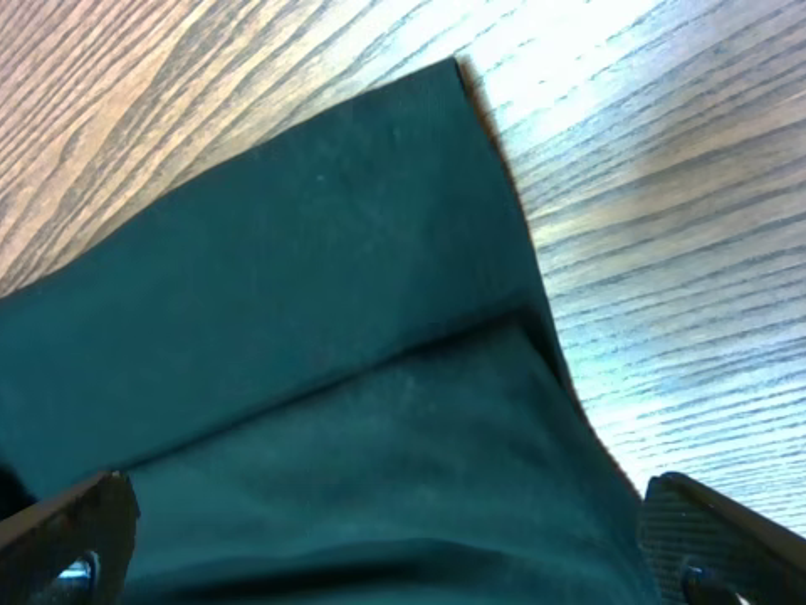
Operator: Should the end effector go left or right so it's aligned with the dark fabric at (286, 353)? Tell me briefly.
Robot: For the dark fabric at (286, 353), it's left.
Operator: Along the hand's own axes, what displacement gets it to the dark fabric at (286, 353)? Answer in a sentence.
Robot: Move the gripper 0.047 metres to the left, 0.052 metres down and 0.141 metres forward.
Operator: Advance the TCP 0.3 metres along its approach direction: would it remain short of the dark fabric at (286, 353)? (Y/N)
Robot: N
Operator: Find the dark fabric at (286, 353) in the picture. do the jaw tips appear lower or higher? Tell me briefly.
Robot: The jaw tips are lower in the picture.
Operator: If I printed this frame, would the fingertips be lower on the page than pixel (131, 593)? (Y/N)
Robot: N.
